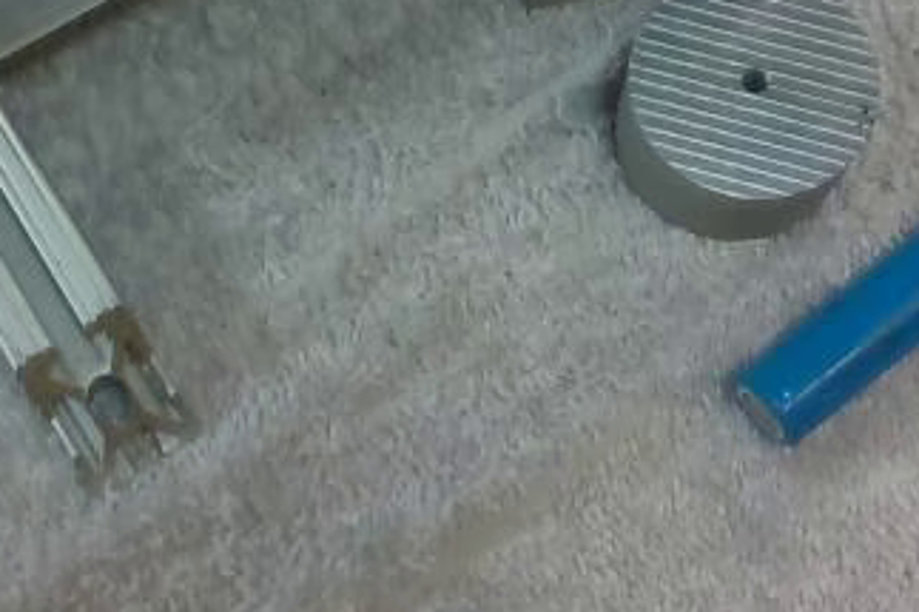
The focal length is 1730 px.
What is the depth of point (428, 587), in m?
0.34
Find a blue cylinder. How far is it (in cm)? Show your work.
Pixel: (829, 360)
Endpoints: (857, 280), (912, 349)
Size in pixels = √((912 - 857)² + (349 - 280)²) = 88 px
Real size ≈ 1.7 cm
Depth = focal length · real size / size in pixels = 1730 · 1.7 / 88 = 33.4 cm
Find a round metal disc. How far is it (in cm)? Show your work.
Pixel: (752, 95)
Endpoints: (629, 79), (867, 133)
Size in pixels = √((867 - 629)² + (133 - 79)²) = 244 px
Real size ≈ 4.7 cm
Depth = focal length · real size / size in pixels = 1730 · 4.7 / 244 = 33.3 cm
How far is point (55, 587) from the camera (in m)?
0.34
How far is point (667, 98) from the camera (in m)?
0.34
